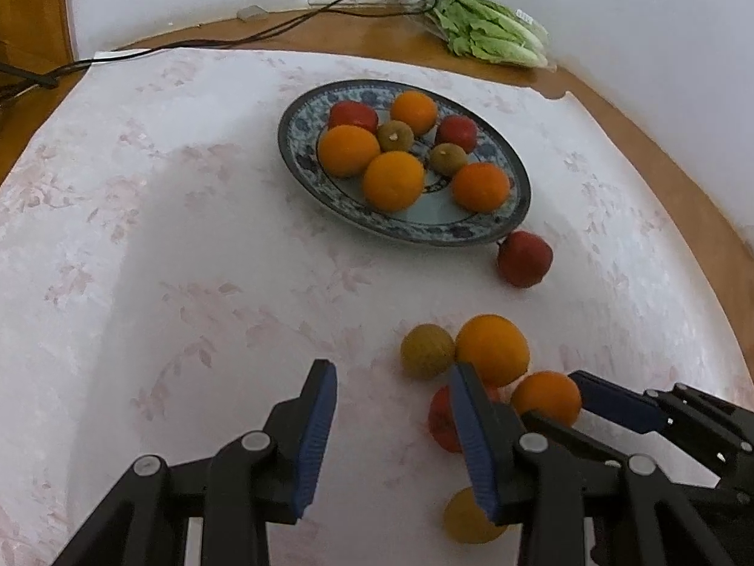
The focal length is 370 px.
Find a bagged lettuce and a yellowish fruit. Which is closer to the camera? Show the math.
Bagged lettuce: pixel (482, 29), depth ≈ 42.7 cm
Yellowish fruit: pixel (428, 347), depth ≈ 15.5 cm
Depths: 15.5 < 42.7
Closer: yellowish fruit
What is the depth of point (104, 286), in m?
0.14
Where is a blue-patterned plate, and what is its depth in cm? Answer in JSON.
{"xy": [434, 221], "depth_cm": 22.1}
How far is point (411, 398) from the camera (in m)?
0.16
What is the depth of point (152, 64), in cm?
26.6
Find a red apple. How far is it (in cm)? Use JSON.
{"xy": [525, 256], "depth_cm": 19.8}
